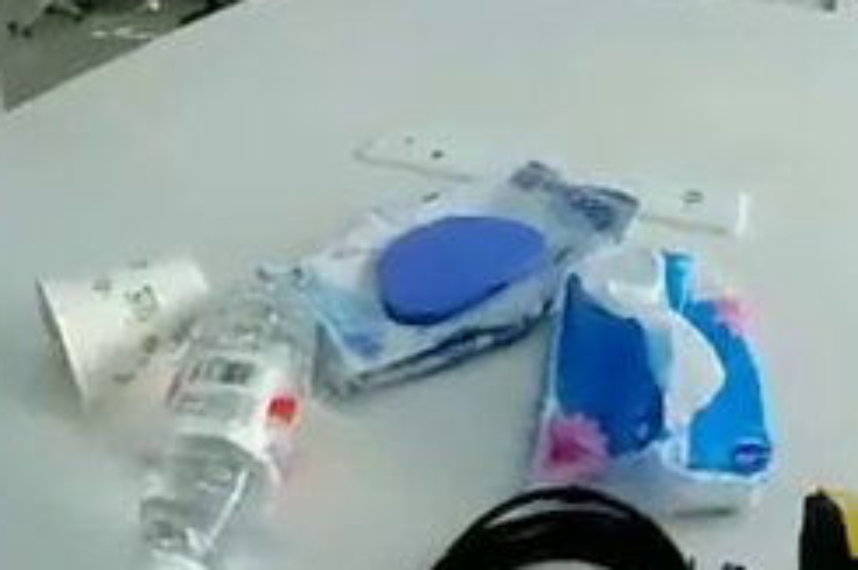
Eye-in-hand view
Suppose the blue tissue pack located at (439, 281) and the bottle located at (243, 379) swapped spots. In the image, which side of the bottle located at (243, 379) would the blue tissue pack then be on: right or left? Left.
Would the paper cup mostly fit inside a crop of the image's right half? No.
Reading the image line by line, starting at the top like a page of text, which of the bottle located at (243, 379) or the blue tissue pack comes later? The bottle.
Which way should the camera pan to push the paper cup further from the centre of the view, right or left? Right.
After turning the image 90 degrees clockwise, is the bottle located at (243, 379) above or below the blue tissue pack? Above.
